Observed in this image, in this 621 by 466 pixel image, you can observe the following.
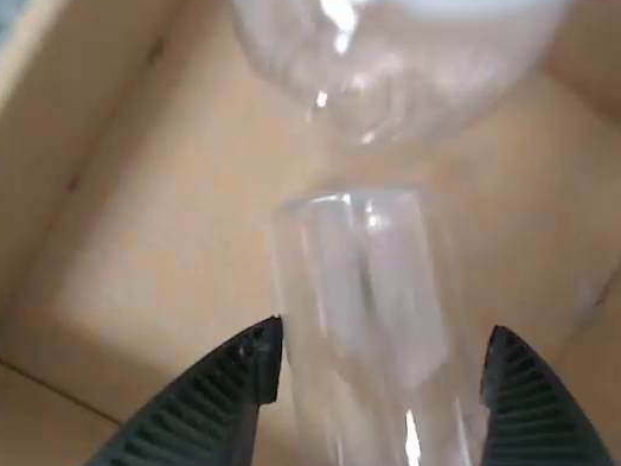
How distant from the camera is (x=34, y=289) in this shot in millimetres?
184

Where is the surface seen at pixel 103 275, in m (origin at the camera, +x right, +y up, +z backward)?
(-0.070, -0.015, -0.184)

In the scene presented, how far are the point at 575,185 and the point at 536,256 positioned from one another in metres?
0.030

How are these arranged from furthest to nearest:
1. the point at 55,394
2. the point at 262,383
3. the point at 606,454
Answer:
the point at 55,394 > the point at 262,383 > the point at 606,454

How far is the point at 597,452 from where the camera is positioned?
8.5cm

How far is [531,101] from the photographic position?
0.191 meters

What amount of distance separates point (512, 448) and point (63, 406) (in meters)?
0.148

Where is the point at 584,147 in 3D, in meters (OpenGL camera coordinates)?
(0.101, 0.031, -0.194)

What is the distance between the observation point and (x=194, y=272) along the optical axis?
7.30 inches

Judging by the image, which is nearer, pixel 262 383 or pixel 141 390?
pixel 262 383

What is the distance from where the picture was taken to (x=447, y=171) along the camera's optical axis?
192mm

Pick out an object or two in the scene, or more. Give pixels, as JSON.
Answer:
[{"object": "flat bottle", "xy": [364, 310]}]

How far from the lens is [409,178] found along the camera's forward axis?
0.191 meters

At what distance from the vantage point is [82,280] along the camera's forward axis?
0.604 ft

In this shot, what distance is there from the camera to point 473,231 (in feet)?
0.638

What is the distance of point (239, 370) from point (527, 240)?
130 millimetres

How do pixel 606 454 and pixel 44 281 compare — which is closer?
pixel 606 454

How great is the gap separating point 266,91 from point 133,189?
0.055 meters
